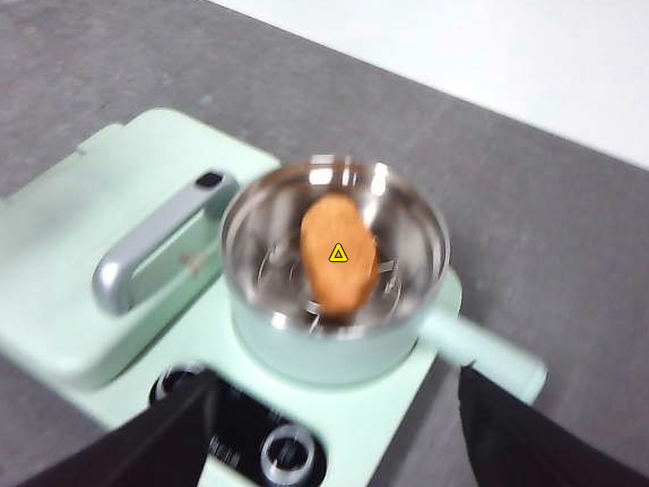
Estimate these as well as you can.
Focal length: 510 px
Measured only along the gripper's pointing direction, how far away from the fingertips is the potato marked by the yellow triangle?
Approx. 8.4 inches
